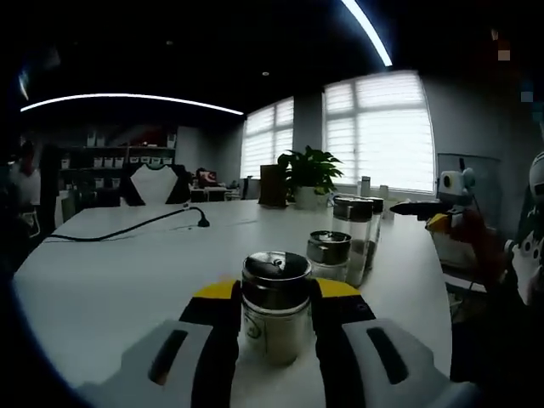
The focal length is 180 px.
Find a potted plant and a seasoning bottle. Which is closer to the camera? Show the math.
Potted plant: pixel (308, 170), depth ≈ 97.6 cm
Seasoning bottle: pixel (327, 250), depth ≈ 15.5 cm
Comparison: 15.5 < 97.6
Closer: seasoning bottle
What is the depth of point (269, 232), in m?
0.495
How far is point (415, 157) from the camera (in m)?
1.699
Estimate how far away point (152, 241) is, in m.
0.329
